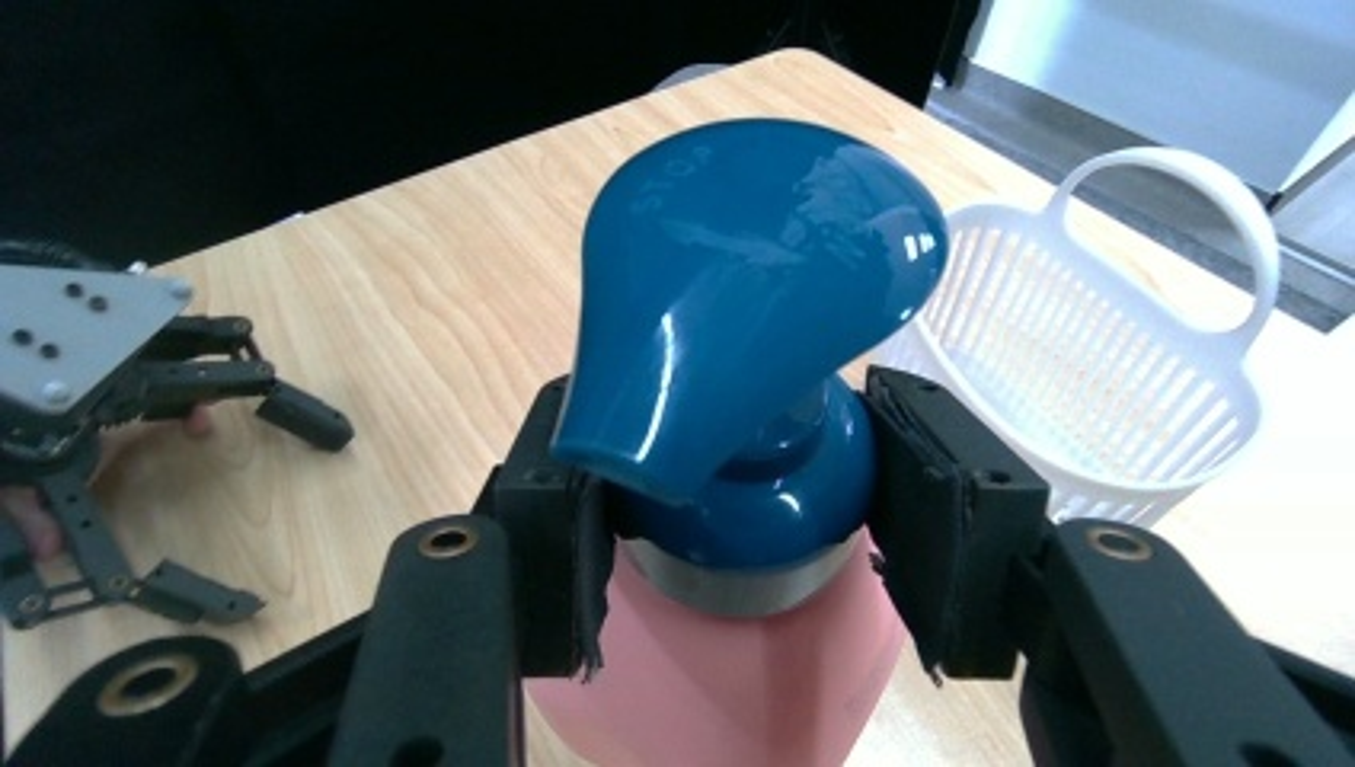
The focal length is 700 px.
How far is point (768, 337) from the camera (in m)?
0.06
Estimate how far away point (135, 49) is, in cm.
95.2
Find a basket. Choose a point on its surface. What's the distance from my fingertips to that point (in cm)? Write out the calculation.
Where the fingertips would meet: pixel (731, 423), depth ≈ 11.2 cm
Basket: pixel (1113, 391), depth ≈ 27.8 cm
Forward = object depth - fingertip depth = 27.8 - 11.2 = 16.6 cm
Right of the fingertips ≈ 16.7 cm
Down from the fingertips ≈ -0.3 cm
Total distance = √(forward² + right² + down²) = √(16.6² + 16.7² + (-0.3)²) = 23.5 cm
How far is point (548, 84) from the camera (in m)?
1.38
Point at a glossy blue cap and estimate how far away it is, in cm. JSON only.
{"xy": [765, 234], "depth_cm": 6.2}
